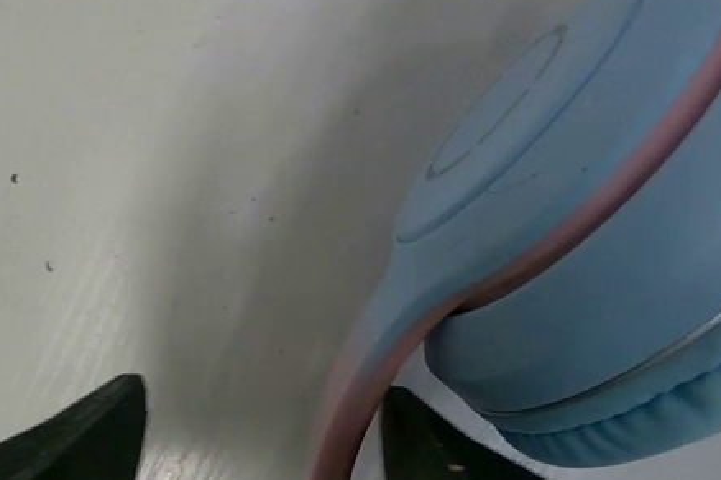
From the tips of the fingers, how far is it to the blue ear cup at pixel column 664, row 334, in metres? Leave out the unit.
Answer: 0.087
